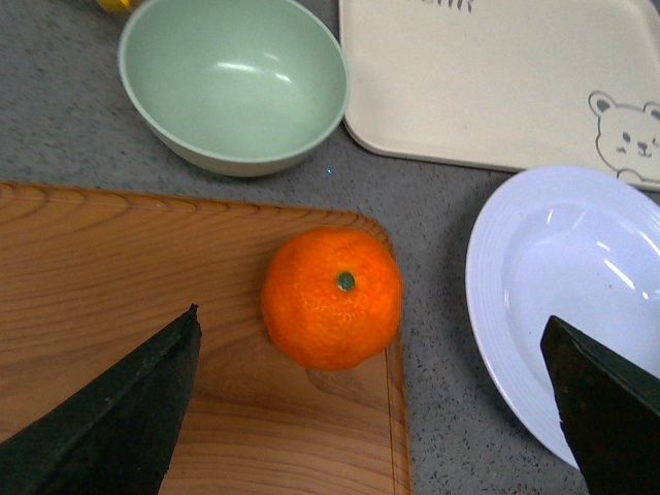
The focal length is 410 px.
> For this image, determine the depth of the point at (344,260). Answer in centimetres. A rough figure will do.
Looks like 19 cm.
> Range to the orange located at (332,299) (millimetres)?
That's 182 mm.
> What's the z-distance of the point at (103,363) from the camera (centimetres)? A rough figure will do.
Roughly 21 cm.
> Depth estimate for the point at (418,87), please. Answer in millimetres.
I'd estimate 346 mm.
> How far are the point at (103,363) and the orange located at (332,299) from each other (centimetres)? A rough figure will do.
About 13 cm.
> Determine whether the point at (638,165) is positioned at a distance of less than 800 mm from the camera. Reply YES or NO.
YES.
